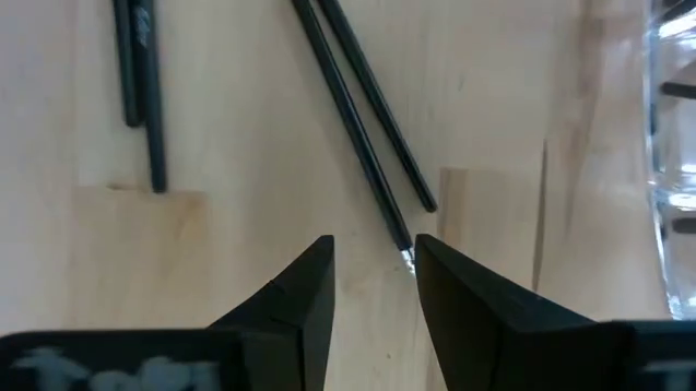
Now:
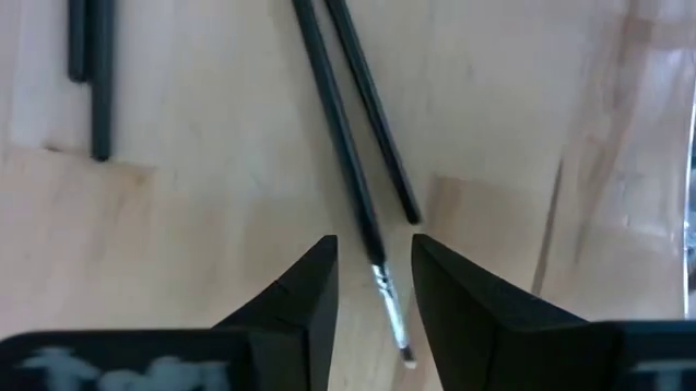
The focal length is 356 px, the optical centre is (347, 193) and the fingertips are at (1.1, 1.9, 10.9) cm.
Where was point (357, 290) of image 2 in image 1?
[390, 274]
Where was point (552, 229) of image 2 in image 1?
[545, 202]
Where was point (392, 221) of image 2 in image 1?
[414, 212]
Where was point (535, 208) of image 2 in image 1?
[529, 184]
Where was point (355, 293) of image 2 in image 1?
[388, 276]
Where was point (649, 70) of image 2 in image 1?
[607, 59]
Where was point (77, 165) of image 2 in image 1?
[138, 198]
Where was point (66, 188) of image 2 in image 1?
[131, 220]
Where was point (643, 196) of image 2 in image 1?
[614, 163]
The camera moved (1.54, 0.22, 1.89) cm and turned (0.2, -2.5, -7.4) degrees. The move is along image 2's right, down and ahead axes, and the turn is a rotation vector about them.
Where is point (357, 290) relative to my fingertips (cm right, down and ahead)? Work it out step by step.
Same point in image 1: (390, 274)
Lens distortion: small
Without the rotation = (390, 274) rotated by (-0.2, 2.5, 7.4) degrees = (395, 282)
Disparity in x = 395 - 357 = 38 px
Pixels from centre = 395 - 347 = 48 px
Depth = (focal length * move right - pixels from centre * move ahead) / disparity = (356 * 1.54 - 48 * 1.89) / 38 = (548.24 - 90.72) / 38 = 457.52 / 38 = 12.0 cm
Right of the camera = (x - centre x) * depth / focal length = (357 - 347) * 12.0 / 356 = 0.3 cm
Down from the camera = (y - centre y) * depth / focal length = (290 - 193) * 12.0 / 356 = 3.3 cm
Offset = (right, down, depth) - fingertips = (0.3, 3.3, 12.0) - (1.1, 1.9, 10.9) = (-0.8, 1.4, 1.1) cm
Between the fingers? maybe
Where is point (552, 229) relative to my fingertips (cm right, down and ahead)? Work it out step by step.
Same point in image 1: (545, 202)
Lens distortion: small
Without the rotation = (545, 202) rotated by (-0.2, 2.5, 7.4) degrees = (563, 231)
Disparity in x = 563 - 552 = 11 px
Pixels from centre = 563 - 347 = 216 px
Depth = (focal length * move right - pixels from centre * move ahead) / disparity = (356 * 1.54 - 216 * 1.89) / 11 = (548.24 - 408.24) / 11 = 140 / 11 = 12.7 cm
Right of the camera = (x - centre x) * depth / focal length = (552 - 347) * 12.7 / 356 = 7.3 cm
Down from the camera = (y - centre y) * depth / focal length = (229 - 193) * 12.7 / 356 = 1.3 cm
Offset = (right, down, depth) - fingertips = (7.3, 1.3, 12.7) - (1.1, 1.9, 10.9) = (6.2, -0.6, 1.8) cm
Between the fingers? no
